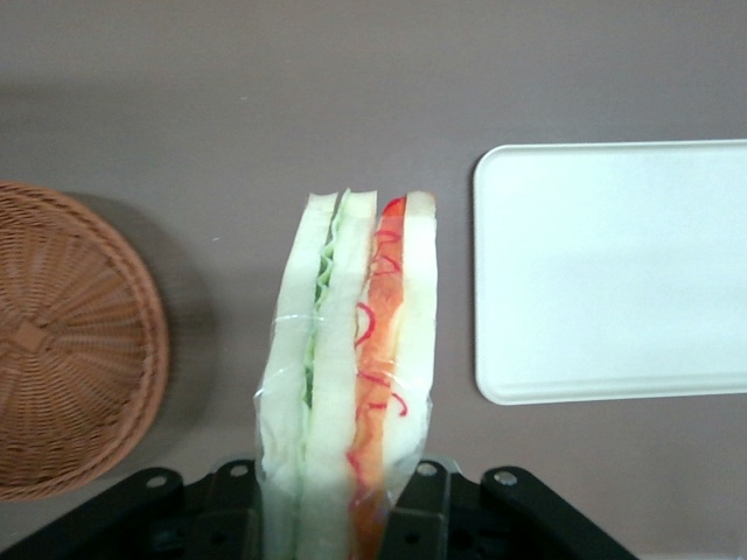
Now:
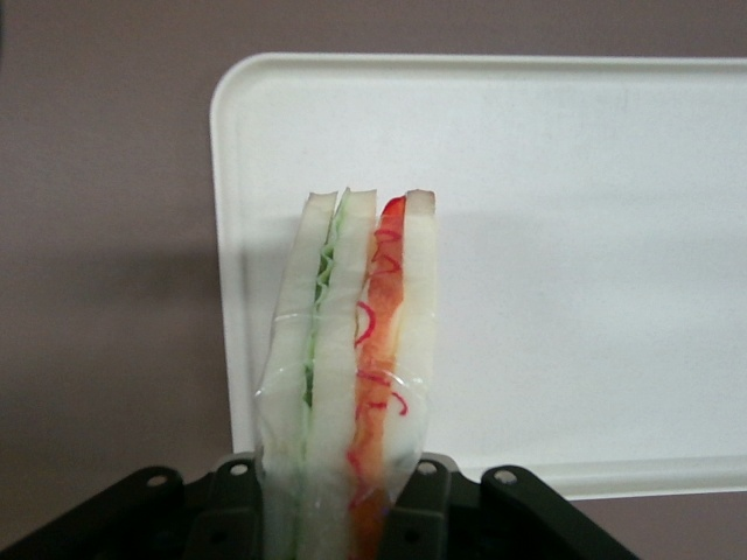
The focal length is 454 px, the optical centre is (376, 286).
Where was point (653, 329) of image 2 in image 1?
[714, 291]
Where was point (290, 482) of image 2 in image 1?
moved
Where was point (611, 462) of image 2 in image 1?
[693, 375]
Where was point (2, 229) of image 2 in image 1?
hidden
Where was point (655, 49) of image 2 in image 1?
[708, 132]
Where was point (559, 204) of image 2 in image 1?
[657, 219]
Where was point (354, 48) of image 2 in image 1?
[543, 137]
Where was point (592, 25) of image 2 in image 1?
[672, 121]
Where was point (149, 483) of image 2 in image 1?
on the gripper
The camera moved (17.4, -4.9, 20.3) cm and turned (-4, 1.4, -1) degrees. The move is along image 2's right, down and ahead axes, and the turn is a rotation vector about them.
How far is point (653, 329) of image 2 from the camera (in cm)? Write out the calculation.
Same point in image 1: (714, 291)
Lens distortion: small
Without the rotation = (714, 291) rotated by (4, -1.4, 1) degrees = (698, 265)
Parallax in y = 265 - 329 = -64 px
Pixels from centre = 265 - 286 = -21 px
Depth = (focal length * move down - pixels from centre * move ahead) / parallax = (454 * (-4.9) - (-21) * 20.3) / (-64) = (-2224.6 - (-426.3)) / (-64) = -1798.3 / (-64) = 28.1 cm
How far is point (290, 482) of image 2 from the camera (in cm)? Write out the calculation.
Same point in image 1: it moved, so can't triangulate
Depth: about 11.0 cm
